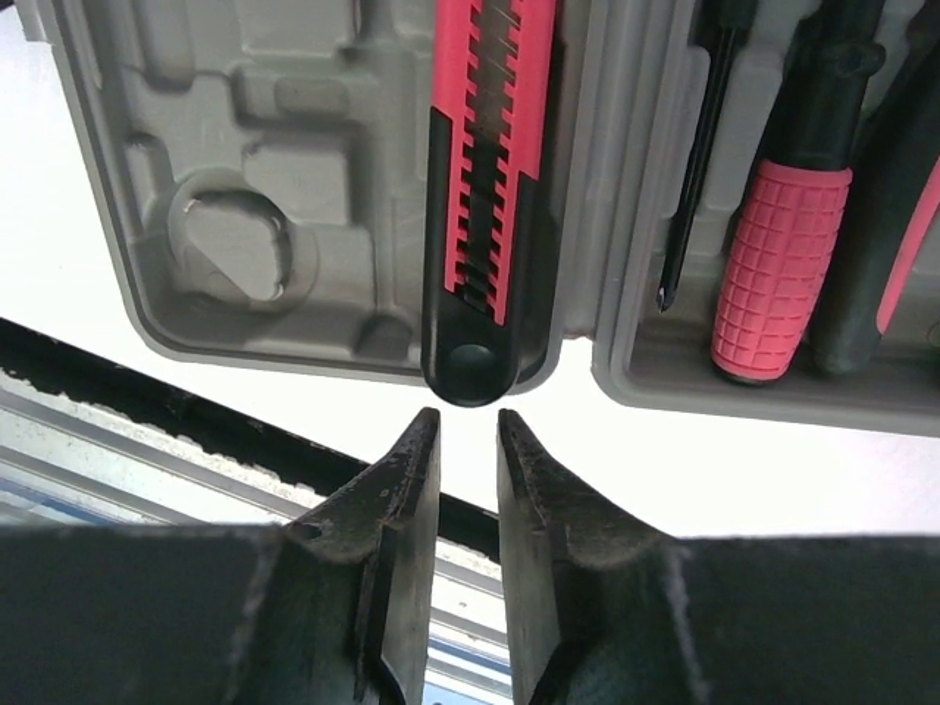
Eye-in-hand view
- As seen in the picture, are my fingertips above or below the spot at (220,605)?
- above
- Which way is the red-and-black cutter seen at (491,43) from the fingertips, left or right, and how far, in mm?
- right: 5mm
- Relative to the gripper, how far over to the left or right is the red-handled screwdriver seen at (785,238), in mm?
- right: 73mm
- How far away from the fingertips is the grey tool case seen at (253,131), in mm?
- 92mm
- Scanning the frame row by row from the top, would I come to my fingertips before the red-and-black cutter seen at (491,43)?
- no
